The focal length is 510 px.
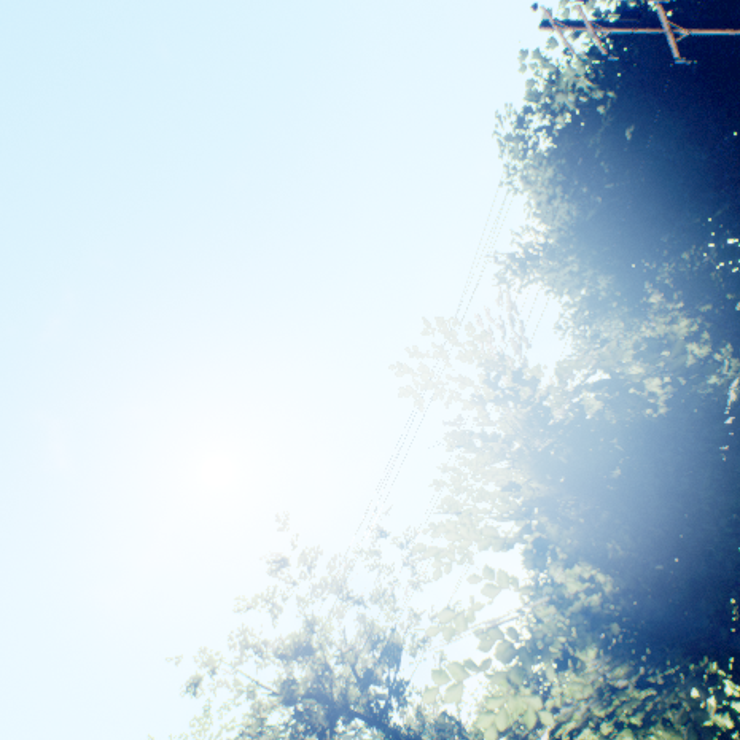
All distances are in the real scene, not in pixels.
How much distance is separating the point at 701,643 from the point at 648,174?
160 ft

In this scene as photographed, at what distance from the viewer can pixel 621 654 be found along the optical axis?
2.18 m

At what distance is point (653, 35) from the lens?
138 feet

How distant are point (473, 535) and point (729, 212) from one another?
56197 mm

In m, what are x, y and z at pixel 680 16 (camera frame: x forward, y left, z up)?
(41.85, -24.79, 27.68)

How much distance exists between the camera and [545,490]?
2.46 m

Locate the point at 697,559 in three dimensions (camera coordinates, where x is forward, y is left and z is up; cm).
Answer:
(210, -143, -83)

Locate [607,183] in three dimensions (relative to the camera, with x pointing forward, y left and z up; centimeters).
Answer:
(4166, -1930, 1473)

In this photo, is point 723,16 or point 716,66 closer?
point 716,66

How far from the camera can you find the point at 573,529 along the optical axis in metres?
2.58

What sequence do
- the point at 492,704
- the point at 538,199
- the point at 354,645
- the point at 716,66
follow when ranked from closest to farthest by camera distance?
1. the point at 492,704
2. the point at 354,645
3. the point at 716,66
4. the point at 538,199

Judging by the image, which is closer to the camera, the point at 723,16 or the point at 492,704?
the point at 492,704

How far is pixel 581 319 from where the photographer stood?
2054 inches

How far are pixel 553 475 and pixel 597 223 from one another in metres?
51.3

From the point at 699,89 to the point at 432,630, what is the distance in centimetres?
4438

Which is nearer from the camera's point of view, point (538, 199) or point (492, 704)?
point (492, 704)

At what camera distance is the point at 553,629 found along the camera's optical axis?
2.05 metres

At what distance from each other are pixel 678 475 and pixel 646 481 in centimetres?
31

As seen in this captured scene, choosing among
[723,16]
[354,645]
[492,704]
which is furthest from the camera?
[723,16]

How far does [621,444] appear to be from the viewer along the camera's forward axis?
244cm

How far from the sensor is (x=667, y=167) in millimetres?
40808

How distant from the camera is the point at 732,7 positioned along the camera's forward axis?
125 feet

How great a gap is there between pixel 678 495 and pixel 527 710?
1184mm
